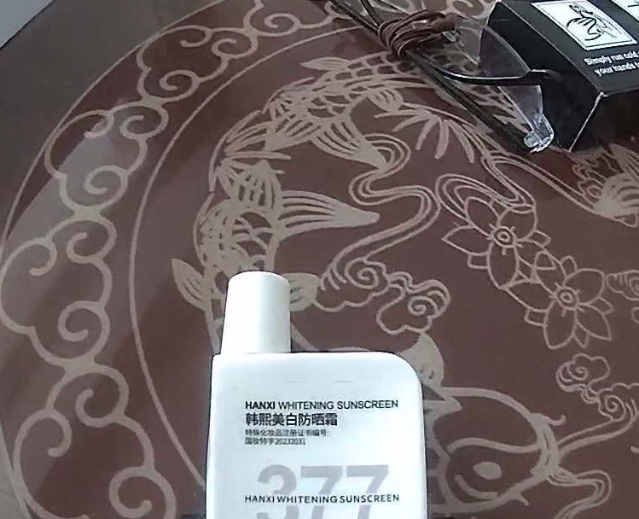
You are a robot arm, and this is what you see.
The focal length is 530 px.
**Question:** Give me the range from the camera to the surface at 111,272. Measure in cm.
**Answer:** 15.8 centimeters.

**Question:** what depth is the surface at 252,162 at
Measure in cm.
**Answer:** 17.6 centimeters.

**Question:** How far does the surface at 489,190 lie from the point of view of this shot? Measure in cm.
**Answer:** 16.9 centimeters.

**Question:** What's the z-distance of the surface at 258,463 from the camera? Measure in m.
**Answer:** 0.102 meters.

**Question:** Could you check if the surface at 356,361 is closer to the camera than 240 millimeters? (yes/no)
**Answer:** Yes.

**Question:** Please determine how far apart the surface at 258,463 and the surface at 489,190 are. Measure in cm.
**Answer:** 11.6 centimeters.

